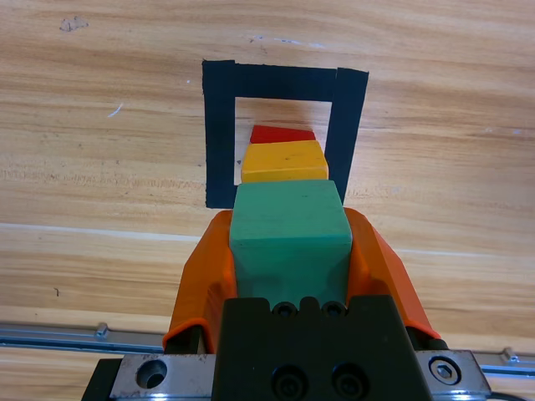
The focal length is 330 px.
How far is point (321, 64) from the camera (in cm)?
20.0
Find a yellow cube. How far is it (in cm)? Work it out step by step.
Position in the image: (299, 159)
Endpoints: (242, 163), (324, 159)
Span in pixels = sqrt((324 - 242)^2 + (163 - 159)^2) = 82 px
Actual span ≈ 3.8 cm
Depth = focal length * actual span / span in pixels = 330 * 3.8 / 82 = 15.3 cm
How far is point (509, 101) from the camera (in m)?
0.207
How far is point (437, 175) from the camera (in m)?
0.232
